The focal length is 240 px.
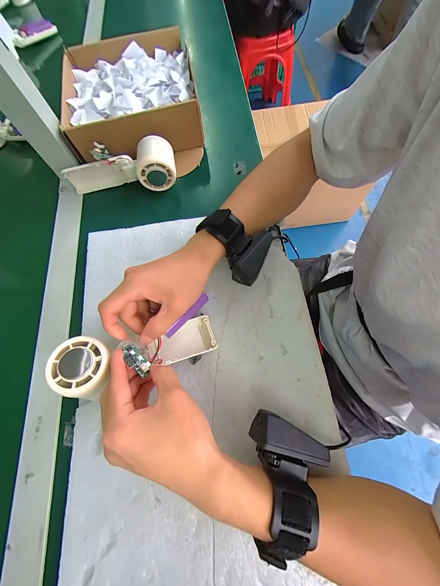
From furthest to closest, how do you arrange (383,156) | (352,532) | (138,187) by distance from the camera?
1. (138,187)
2. (383,156)
3. (352,532)

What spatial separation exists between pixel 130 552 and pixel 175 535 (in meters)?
0.042

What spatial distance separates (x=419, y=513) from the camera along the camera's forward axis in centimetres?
19.5

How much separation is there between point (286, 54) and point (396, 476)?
5.949 ft

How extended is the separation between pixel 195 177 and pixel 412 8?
1.710 meters

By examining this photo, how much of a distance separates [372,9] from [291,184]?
7.141 feet

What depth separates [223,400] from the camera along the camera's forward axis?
0.871 ft

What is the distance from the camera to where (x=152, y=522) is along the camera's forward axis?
227 millimetres

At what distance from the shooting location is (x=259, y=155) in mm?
408

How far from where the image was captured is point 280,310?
0.291 m

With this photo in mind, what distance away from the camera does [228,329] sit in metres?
0.288

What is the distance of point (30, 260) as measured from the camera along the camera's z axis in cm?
70.1

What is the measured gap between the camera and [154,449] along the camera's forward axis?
176 mm

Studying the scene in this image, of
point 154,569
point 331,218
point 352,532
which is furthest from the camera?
point 331,218

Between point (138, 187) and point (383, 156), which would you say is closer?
point (383, 156)

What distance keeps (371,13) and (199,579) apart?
2.617 metres

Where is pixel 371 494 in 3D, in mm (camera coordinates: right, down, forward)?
(130, 174, 205)

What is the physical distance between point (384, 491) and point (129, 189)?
48.7 centimetres

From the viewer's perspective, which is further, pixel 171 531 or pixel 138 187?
pixel 138 187

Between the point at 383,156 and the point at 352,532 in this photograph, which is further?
the point at 383,156

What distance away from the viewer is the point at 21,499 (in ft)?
0.815

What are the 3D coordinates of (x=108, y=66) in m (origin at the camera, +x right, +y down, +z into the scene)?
(-0.189, -0.386, 0.404)

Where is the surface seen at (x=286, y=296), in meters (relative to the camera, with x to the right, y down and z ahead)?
(0.082, 0.005, 0.295)
